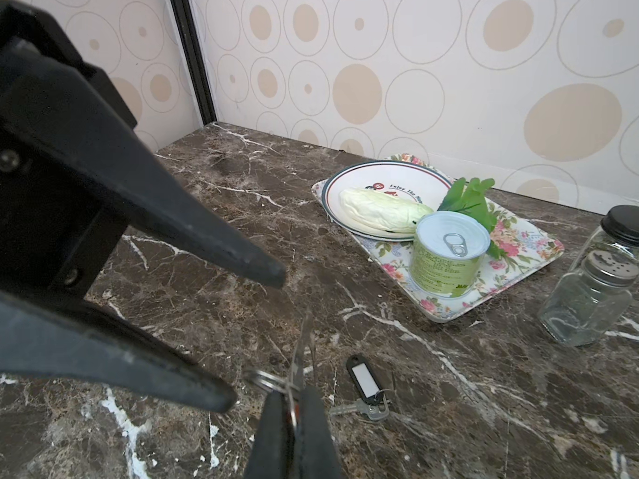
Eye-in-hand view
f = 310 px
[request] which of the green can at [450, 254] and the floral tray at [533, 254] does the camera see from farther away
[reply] floral tray
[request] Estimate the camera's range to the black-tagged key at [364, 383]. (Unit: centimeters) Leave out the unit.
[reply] 30.4
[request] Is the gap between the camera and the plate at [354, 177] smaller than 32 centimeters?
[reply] No
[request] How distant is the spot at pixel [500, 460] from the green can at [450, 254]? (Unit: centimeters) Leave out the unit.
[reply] 16.7
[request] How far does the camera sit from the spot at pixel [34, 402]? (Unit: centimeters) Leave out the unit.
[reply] 29.3
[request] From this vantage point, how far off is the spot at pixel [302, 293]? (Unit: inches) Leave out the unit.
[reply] 15.1
